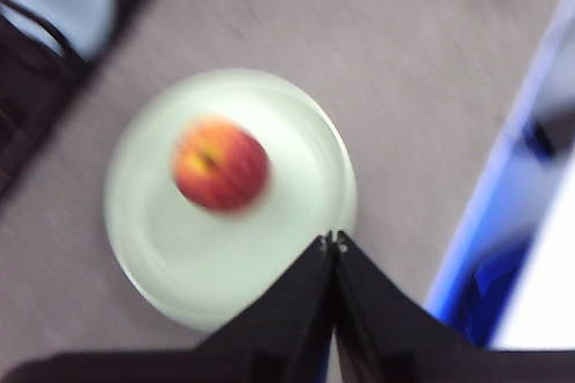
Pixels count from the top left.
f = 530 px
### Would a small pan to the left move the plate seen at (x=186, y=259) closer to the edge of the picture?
no

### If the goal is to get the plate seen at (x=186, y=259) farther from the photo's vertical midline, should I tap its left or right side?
right

